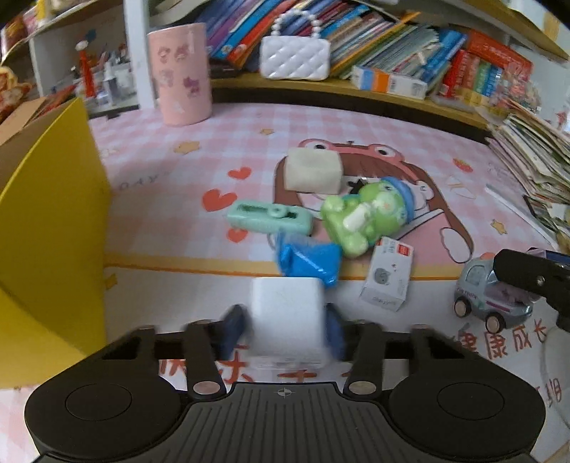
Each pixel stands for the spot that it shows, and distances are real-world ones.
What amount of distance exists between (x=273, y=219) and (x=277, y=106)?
1.010 ft

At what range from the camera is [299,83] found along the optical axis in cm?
41.7

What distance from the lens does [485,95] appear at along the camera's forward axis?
0.458m

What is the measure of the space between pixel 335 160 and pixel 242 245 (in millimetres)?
123

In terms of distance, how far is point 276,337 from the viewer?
0.427ft

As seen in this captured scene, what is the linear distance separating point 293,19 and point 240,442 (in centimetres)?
55.7

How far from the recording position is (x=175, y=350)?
87mm

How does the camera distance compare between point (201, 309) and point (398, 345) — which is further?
point (201, 309)

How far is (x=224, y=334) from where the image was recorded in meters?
0.102

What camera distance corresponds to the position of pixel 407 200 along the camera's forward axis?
0.606 feet

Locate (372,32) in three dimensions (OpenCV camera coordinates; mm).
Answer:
(168, -416, 372)

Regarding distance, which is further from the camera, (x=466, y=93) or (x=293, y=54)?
(x=466, y=93)

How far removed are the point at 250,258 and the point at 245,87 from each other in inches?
15.06

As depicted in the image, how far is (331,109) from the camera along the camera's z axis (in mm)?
426

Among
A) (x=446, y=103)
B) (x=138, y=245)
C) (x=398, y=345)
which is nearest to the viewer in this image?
(x=398, y=345)

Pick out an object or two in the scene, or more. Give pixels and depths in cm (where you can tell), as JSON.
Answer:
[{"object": "yellow box", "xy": [50, 228]}, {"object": "green dinosaur toy", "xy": [367, 217], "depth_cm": 17.9}, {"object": "beige eraser block", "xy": [313, 171], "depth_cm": 24.0}, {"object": "white charger block", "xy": [287, 315], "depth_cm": 13.7}, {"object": "mint clip", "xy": [269, 217], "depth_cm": 20.9}, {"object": "small white card box", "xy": [387, 274], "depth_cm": 17.7}]

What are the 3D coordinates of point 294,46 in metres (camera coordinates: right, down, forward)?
(0.014, -0.350, 0.371)

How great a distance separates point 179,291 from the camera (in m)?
0.178
